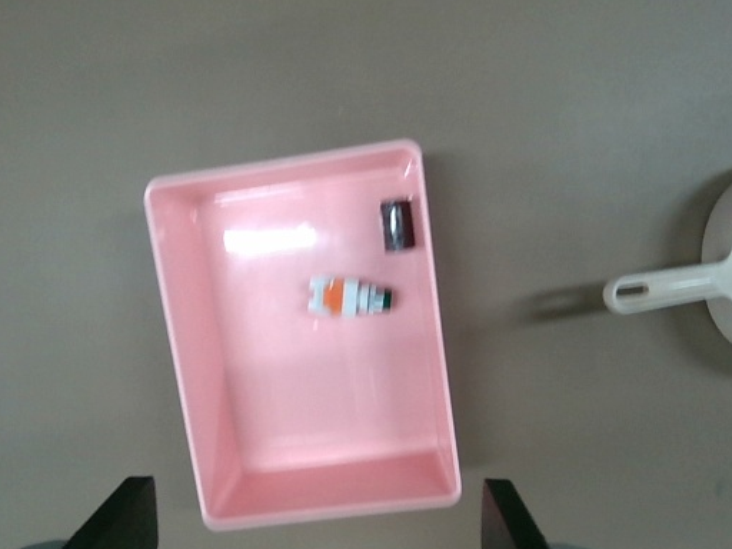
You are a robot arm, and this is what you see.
Input: Compute the depth of pixel [47, 22] in camera coordinates.
A. 124cm
B. 58cm
Output: B
Input: What's the spatial distance between pixel [706, 471] and pixel [533, 502]?
A. 33cm
B. 18cm
Output: B
Input: How far from the camera would you say pixel [157, 165] is?
A. 58cm
B. 87cm
Output: A
